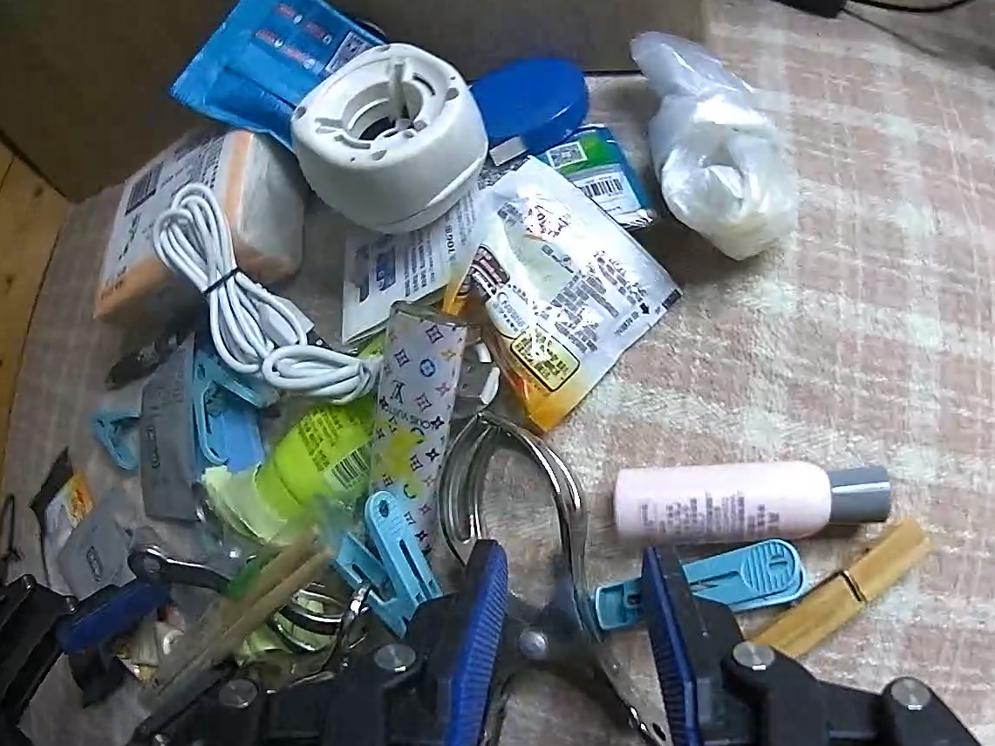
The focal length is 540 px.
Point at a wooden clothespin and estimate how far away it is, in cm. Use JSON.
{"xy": [842, 594], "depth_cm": 11.6}
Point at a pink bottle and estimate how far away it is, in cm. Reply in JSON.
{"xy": [738, 503], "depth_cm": 11.7}
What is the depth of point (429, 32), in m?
0.165
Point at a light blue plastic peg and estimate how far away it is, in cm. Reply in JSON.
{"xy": [738, 577], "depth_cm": 12.0}
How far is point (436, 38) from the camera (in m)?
0.167
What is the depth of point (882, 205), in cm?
14.2
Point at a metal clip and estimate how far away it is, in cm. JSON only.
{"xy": [572, 603], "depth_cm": 14.1}
